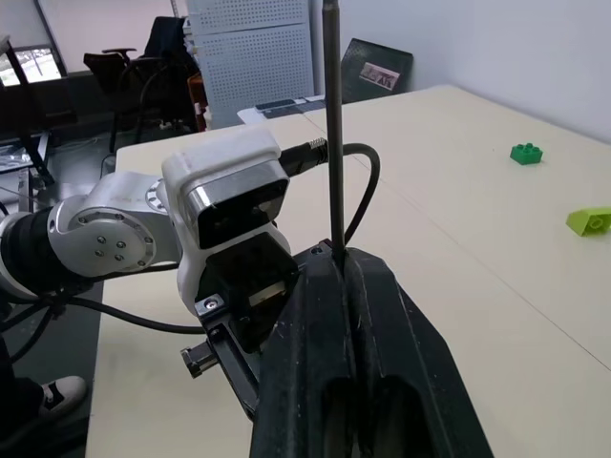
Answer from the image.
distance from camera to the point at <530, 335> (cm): 31.9
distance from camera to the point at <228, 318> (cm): 16.6
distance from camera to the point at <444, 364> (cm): 6.2
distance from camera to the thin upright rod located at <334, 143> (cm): 8.5
